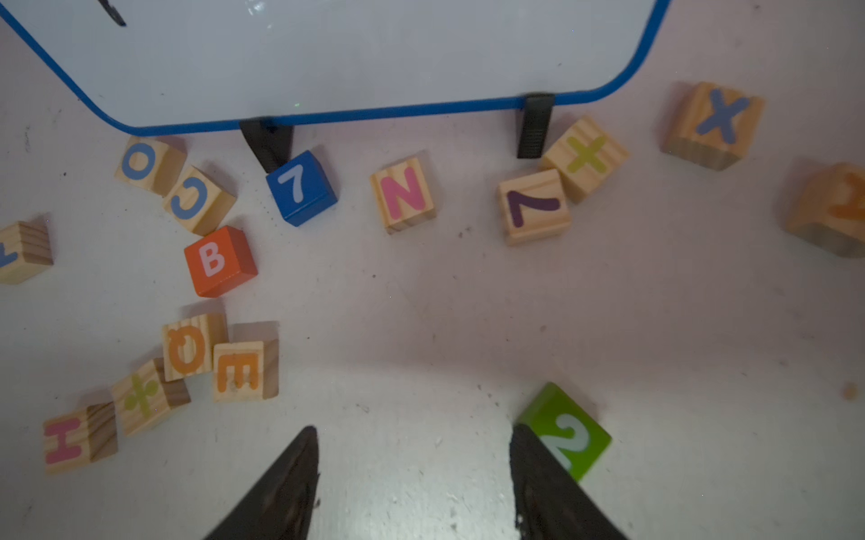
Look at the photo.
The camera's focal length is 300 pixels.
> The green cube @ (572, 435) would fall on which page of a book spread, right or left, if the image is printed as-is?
right
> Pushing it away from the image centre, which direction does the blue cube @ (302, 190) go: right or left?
left
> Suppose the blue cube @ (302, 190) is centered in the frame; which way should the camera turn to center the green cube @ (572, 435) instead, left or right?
right
